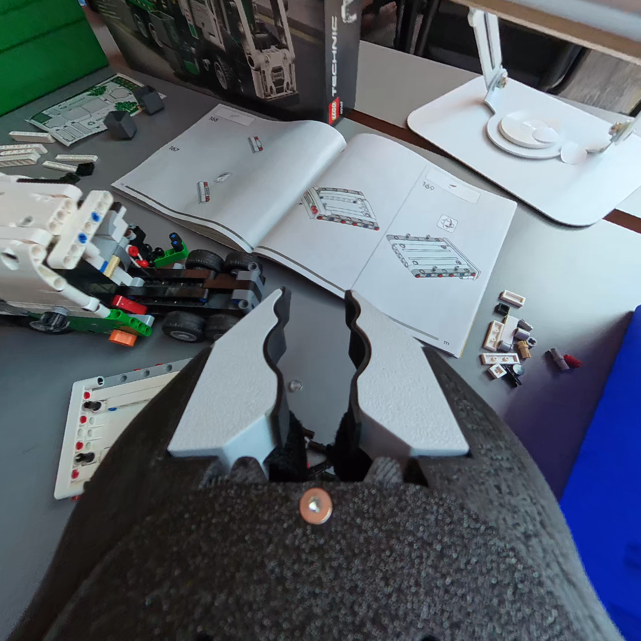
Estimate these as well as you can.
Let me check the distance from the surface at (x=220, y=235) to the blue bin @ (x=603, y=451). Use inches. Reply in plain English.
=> A straight line from the surface at (x=220, y=235) to the blue bin @ (x=603, y=451) would be 11.8 in long.
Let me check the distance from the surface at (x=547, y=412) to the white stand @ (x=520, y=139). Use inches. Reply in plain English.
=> A straight line from the surface at (x=547, y=412) to the white stand @ (x=520, y=139) would be 10.8 in long.
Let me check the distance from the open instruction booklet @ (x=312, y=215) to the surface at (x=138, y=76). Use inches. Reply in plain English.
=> A straight line from the open instruction booklet @ (x=312, y=215) to the surface at (x=138, y=76) would be 16.1 in long.
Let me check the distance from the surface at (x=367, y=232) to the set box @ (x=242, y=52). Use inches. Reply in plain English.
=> A straight line from the surface at (x=367, y=232) to the set box @ (x=242, y=52) would be 10.0 in long.
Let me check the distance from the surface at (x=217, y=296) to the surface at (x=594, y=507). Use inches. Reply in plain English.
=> A straight line from the surface at (x=217, y=296) to the surface at (x=594, y=507) would be 9.7 in long.
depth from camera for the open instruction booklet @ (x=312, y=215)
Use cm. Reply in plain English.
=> In this image, the depth of the open instruction booklet @ (x=312, y=215) is roughly 23.6 cm.
